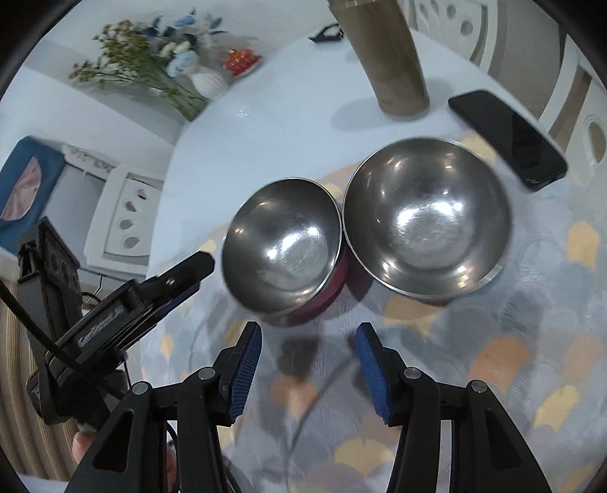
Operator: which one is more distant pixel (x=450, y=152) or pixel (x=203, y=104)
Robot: That would be pixel (x=203, y=104).
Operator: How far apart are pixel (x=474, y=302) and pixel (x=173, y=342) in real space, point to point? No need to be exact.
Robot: Around 407 millimeters.
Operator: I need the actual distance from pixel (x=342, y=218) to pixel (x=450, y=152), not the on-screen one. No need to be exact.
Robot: It comes to 96 millimeters.
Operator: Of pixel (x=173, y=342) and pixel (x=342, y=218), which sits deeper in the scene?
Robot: The more distant is pixel (x=173, y=342).
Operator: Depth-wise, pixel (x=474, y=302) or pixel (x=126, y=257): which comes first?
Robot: Pixel (x=474, y=302), it seems.
